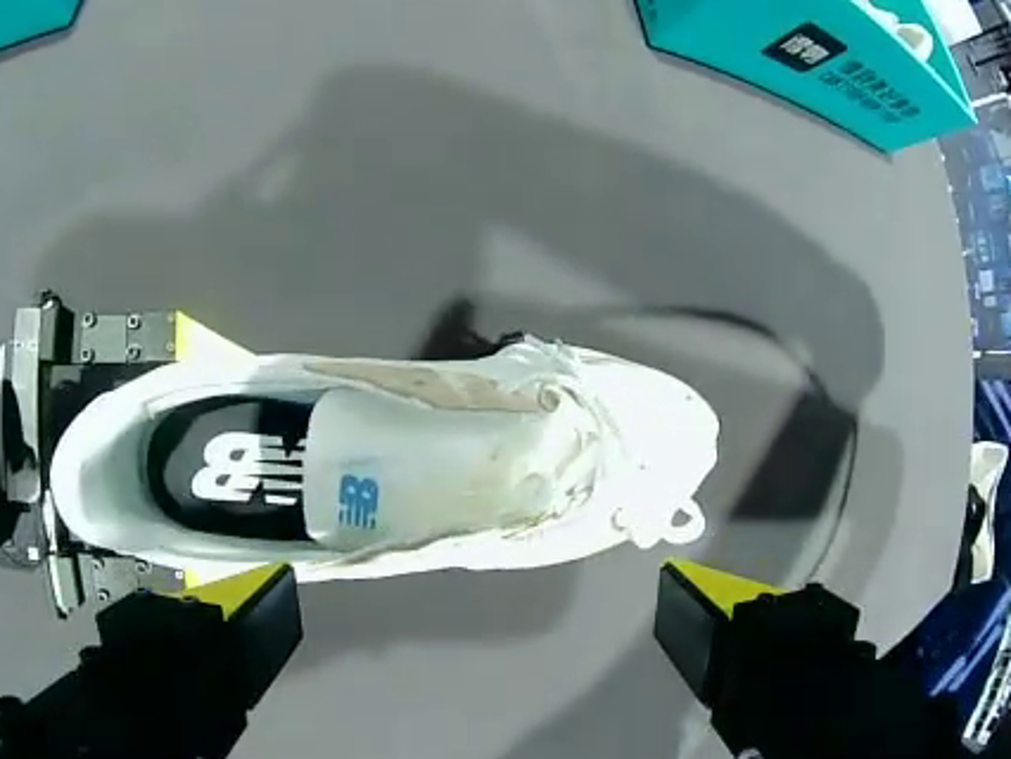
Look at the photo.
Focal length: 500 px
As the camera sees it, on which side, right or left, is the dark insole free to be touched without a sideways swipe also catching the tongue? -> left
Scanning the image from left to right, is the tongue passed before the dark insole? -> no
